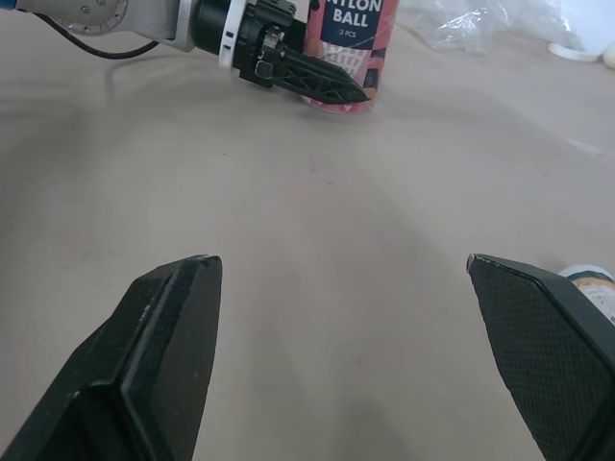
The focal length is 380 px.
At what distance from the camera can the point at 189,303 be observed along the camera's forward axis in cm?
7.1

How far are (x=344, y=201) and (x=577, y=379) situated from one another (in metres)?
0.159

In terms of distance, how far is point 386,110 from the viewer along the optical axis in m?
0.300

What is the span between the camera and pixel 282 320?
15.0 cm

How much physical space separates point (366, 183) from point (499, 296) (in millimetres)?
148

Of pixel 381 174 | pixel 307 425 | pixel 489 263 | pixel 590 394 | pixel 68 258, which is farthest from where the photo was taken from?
pixel 381 174

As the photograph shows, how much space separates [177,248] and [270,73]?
15.8 centimetres

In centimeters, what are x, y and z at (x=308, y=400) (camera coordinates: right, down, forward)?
(0.0, 5.8, 12.8)

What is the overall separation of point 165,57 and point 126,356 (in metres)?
0.343

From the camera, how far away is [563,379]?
0.212ft

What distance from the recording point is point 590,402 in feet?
0.193

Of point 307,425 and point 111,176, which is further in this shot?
point 111,176

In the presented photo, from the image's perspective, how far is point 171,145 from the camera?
0.238 metres

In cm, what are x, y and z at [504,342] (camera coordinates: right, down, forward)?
(4.4, 2.5, 8.4)

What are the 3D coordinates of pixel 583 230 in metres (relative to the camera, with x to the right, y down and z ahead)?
(0.156, -0.001, 0.211)

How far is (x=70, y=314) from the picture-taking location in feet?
0.475

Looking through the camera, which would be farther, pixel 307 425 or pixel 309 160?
pixel 309 160

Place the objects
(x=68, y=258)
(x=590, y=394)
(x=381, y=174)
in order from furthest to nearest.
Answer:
(x=381, y=174)
(x=68, y=258)
(x=590, y=394)

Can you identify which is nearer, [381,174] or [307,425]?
[307,425]

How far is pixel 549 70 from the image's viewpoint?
429 millimetres

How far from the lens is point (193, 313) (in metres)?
0.073

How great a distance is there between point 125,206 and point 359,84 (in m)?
0.192

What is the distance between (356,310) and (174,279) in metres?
0.099
